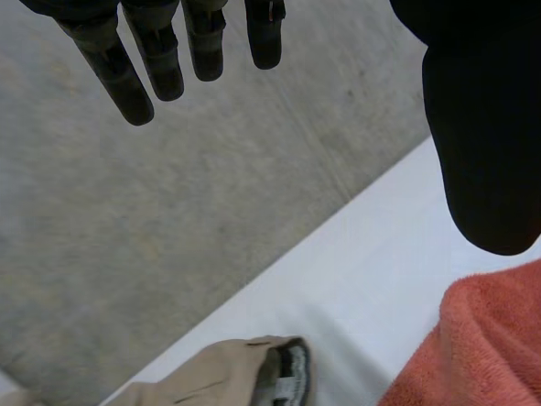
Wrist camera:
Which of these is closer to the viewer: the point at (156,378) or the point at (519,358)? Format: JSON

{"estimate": "point at (519,358)"}

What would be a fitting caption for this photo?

A robot hand reaches out above some fabrics on a white surface.

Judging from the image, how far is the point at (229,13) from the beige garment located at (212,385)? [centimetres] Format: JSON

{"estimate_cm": 49.4}

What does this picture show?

A black robotic hand hovers over a white surface with a coral fluffy cloth and a beige fabric item on it, with a grey floor beyond.

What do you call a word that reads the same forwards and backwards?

A palindrome

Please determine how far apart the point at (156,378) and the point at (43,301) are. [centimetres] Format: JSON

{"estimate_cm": 19.6}

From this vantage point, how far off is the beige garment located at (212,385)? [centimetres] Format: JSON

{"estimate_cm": 35.7}

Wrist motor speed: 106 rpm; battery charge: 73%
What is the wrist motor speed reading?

The wrist motor speed is 106 rpm.

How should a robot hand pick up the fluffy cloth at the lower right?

Pinch a raised fold and lift gently

